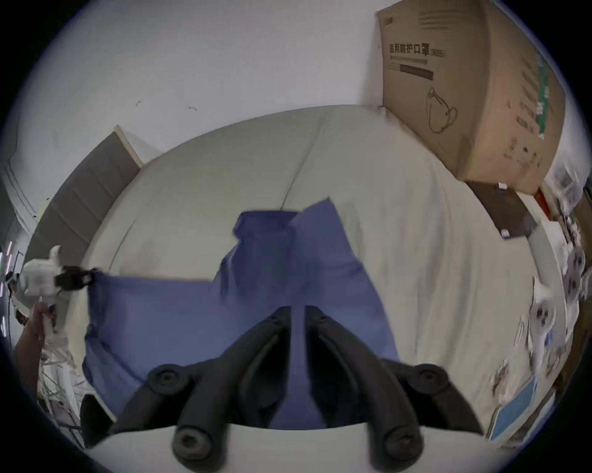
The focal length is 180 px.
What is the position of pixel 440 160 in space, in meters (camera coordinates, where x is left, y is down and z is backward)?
(-0.376, -0.199, -0.323)

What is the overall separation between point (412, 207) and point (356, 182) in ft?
0.366

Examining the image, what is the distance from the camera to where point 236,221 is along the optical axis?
11.68 inches

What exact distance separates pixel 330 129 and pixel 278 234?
1.335ft

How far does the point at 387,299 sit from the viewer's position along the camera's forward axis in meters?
0.181

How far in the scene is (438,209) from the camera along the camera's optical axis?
238 millimetres

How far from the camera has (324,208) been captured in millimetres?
276

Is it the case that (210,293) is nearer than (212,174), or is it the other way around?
(210,293)

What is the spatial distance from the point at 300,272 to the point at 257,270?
0.059 metres

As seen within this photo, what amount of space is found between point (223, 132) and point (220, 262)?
70.0 cm

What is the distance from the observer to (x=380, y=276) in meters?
0.199

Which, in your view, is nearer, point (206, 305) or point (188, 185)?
point (206, 305)

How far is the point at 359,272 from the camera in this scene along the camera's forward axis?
0.682 ft

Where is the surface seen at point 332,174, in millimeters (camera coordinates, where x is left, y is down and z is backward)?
(-73, -124, -327)

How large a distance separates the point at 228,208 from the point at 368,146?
0.363m

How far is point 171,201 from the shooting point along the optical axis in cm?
39.9

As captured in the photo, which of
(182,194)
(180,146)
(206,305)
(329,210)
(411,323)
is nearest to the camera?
(411,323)

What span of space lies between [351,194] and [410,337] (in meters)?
0.236

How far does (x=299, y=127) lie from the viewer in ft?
1.671

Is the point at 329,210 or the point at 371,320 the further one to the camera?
the point at 329,210

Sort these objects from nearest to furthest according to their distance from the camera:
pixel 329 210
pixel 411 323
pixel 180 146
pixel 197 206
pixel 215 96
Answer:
pixel 411 323
pixel 329 210
pixel 197 206
pixel 215 96
pixel 180 146

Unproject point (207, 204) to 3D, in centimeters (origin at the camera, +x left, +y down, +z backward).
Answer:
(19.3, -7.2, -34.7)

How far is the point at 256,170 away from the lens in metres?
0.382
